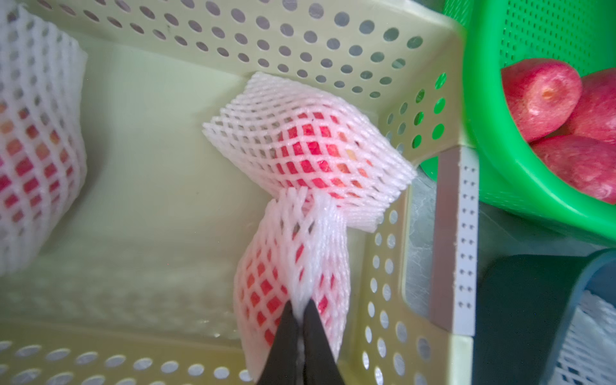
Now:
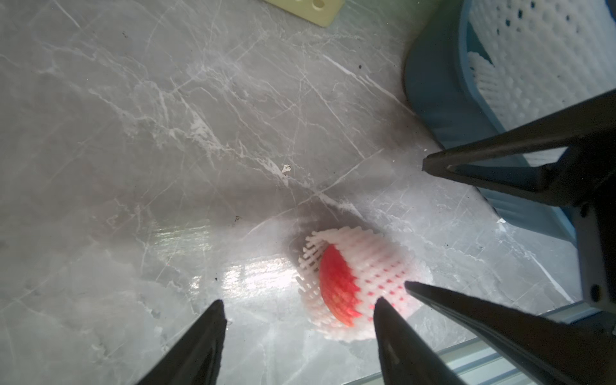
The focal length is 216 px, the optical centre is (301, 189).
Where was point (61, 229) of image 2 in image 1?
out of view
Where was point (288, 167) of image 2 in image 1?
out of view
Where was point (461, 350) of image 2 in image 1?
out of view
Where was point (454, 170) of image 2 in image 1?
moved
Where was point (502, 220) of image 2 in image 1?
out of view
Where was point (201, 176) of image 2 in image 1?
out of view
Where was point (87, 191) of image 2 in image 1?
out of view
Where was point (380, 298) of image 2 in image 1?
moved
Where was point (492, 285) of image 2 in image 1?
out of view
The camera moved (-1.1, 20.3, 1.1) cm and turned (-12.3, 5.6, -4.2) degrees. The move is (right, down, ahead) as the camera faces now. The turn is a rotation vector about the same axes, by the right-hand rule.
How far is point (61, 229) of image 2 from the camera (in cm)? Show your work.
Same point in image 1: out of view, so can't triangulate
Estimated depth ≈ 14.1 cm
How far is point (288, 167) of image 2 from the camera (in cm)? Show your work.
Same point in image 1: out of view, so can't triangulate
Estimated depth ≈ 17.4 cm
